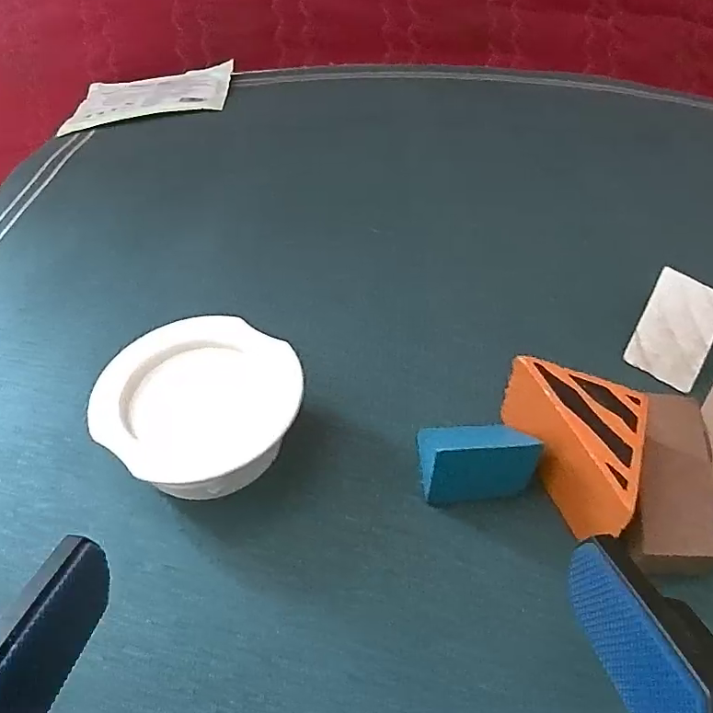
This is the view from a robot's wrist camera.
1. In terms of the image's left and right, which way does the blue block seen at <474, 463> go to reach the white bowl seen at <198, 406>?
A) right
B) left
B) left
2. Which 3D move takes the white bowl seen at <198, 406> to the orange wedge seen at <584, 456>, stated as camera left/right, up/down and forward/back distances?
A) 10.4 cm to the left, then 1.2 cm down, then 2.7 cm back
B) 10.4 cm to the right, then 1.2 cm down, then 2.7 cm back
B) 10.4 cm to the right, then 1.2 cm down, then 2.7 cm back
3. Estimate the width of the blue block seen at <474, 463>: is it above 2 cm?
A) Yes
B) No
A) Yes
